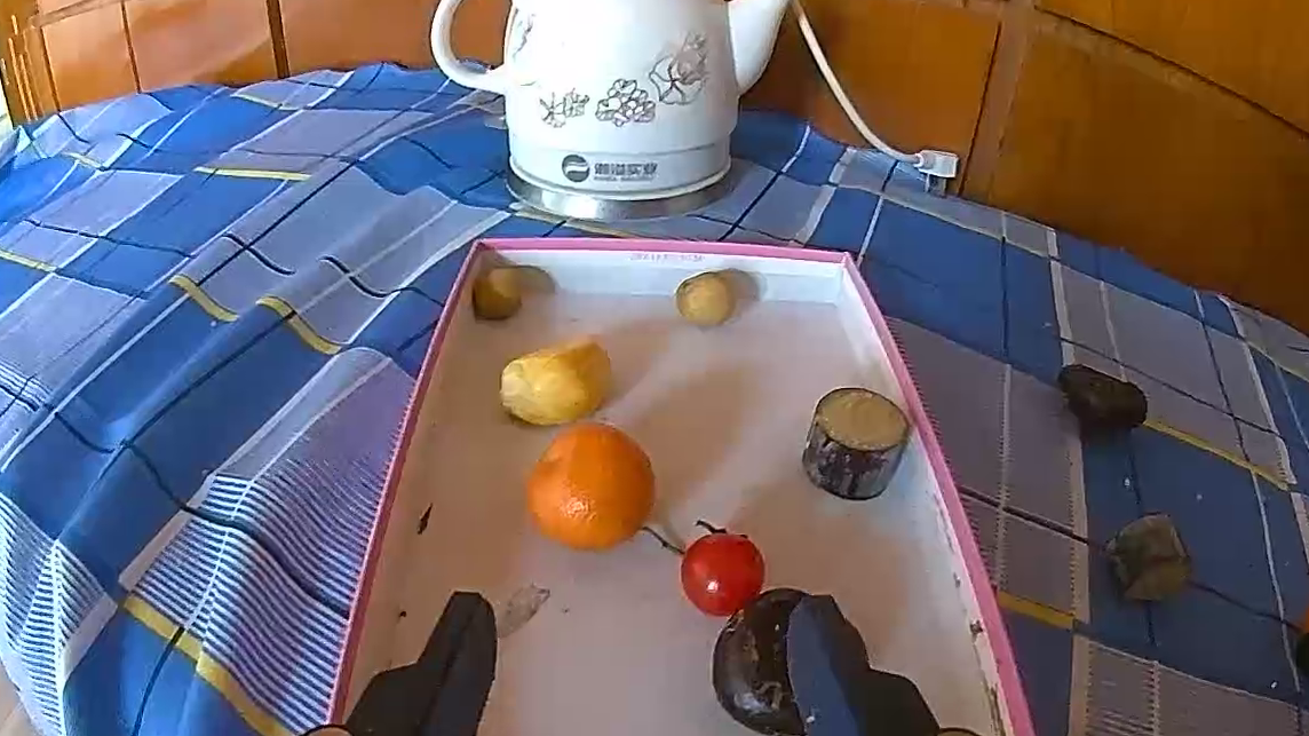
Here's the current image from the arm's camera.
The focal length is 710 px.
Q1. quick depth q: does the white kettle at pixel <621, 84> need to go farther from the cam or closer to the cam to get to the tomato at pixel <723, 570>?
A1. closer

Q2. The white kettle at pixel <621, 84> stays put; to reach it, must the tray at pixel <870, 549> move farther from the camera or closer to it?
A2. farther

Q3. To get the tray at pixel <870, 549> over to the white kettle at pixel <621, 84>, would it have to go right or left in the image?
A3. left

